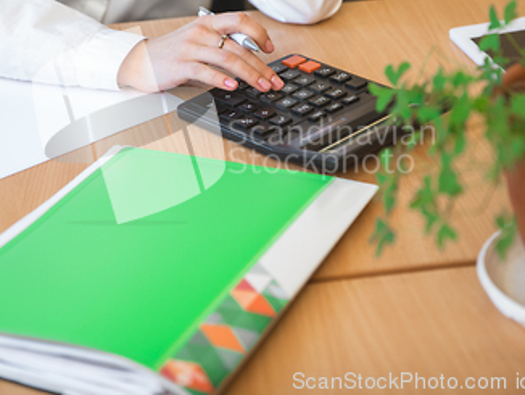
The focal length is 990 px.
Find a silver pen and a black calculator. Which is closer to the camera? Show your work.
Silver pen: at (235, 37), depth: about 95.5 cm
Black calculator: at (300, 116), depth: about 83.6 cm
Compare the depths: 83.6 < 95.5
Closer to the camera: black calculator
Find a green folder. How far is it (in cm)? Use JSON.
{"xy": [139, 261], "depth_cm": 70.3}
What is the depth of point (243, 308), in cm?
66.3
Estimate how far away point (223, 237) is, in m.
0.719
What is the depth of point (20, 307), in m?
0.671
